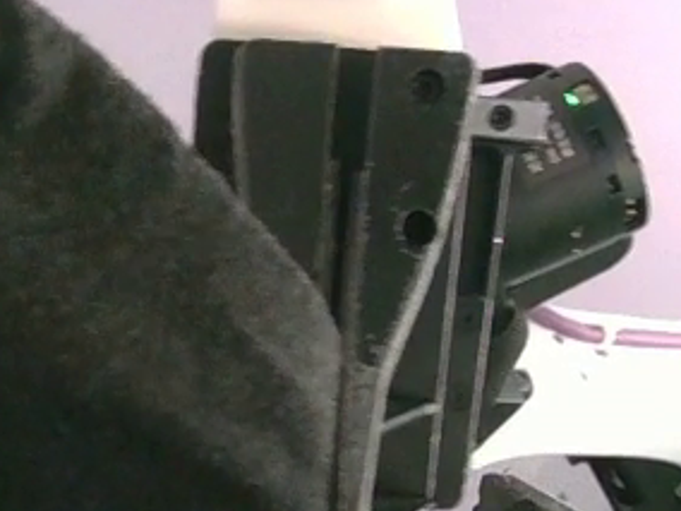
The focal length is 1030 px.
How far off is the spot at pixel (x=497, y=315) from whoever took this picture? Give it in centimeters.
34
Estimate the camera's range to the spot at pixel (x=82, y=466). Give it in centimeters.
15
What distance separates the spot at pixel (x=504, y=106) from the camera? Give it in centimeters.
25
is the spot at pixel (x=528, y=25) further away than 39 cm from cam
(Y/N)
Y.
